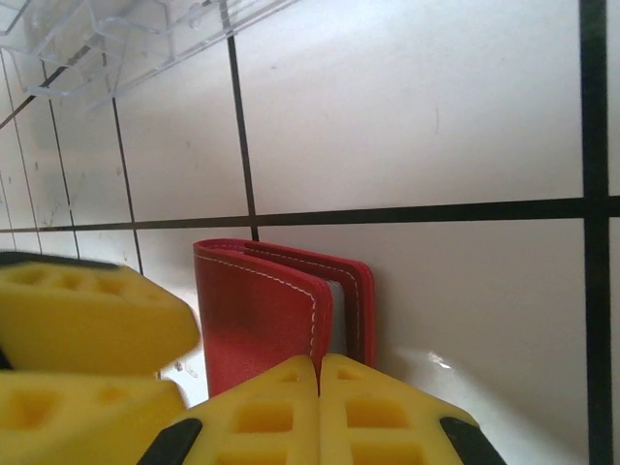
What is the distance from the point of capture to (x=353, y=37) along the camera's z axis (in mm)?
99

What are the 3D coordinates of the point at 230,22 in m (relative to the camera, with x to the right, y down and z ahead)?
(-0.027, -0.072, 0.129)

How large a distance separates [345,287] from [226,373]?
0.06m

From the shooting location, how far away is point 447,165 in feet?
0.29

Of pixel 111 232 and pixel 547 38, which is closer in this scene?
pixel 547 38

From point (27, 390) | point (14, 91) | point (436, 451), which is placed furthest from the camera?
point (14, 91)

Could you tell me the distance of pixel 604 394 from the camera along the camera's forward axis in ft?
0.25

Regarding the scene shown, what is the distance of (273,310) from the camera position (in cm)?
10.3

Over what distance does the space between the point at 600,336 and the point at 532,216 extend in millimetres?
26

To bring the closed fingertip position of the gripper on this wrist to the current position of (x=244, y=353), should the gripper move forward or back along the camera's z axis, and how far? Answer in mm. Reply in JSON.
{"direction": "forward", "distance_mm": 28}

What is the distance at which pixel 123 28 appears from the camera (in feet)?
0.58

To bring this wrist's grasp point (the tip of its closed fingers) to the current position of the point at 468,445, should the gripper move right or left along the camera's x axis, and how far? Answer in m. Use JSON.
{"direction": "right", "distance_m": 0.021}

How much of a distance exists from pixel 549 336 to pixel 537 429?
0.02 m

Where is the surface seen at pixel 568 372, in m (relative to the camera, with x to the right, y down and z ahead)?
(0.054, 0.028, 0.079)

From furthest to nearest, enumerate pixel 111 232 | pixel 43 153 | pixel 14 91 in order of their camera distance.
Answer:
1. pixel 14 91
2. pixel 43 153
3. pixel 111 232

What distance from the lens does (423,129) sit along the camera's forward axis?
91 mm

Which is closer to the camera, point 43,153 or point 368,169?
point 368,169

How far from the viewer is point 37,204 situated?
325mm

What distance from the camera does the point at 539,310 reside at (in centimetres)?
8.1

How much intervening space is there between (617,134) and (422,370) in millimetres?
68

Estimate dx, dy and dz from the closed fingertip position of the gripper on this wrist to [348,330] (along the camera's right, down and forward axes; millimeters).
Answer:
(8, -10, 6)

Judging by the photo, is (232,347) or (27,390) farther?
(232,347)

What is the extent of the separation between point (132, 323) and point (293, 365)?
0.189 ft

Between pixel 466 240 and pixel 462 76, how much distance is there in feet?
0.12

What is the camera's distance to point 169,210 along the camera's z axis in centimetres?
17.7

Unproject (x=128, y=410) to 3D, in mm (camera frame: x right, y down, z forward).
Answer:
(-37, 35, 77)

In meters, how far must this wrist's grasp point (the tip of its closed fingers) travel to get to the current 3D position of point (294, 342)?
0.01
